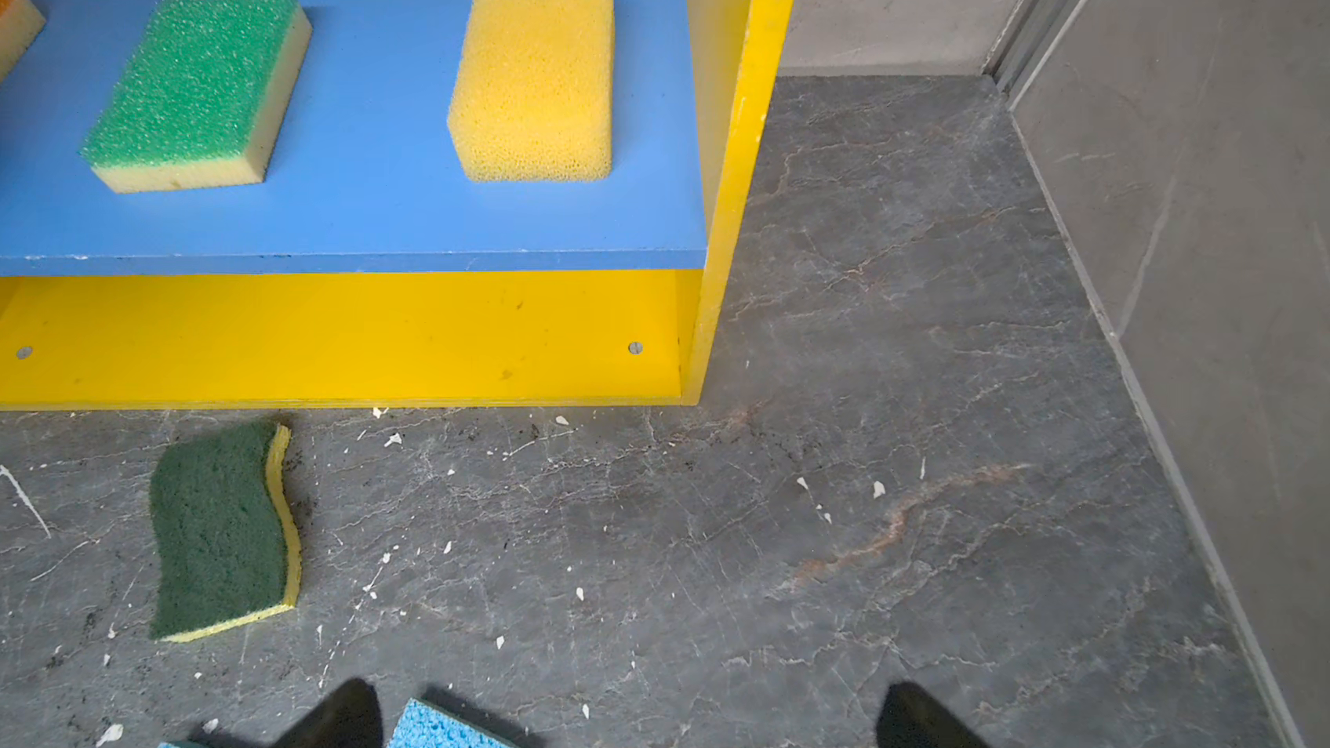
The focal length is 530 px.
What's the actual width across the dark-green sponge @ (223, 524)?
=> Around 3.1 inches.
Report the longest visible dimension of the dark-green sponge @ (223, 524).
=> Around 4.3 inches.
